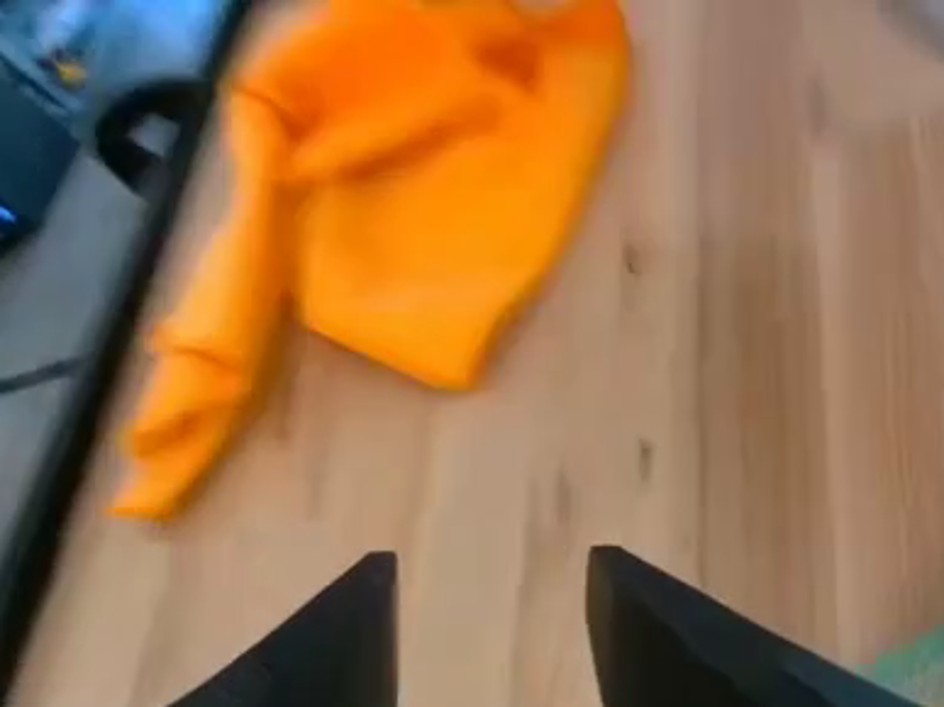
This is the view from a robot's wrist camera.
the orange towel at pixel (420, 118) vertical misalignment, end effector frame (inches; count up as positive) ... 3
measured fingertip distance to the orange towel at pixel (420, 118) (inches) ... 11
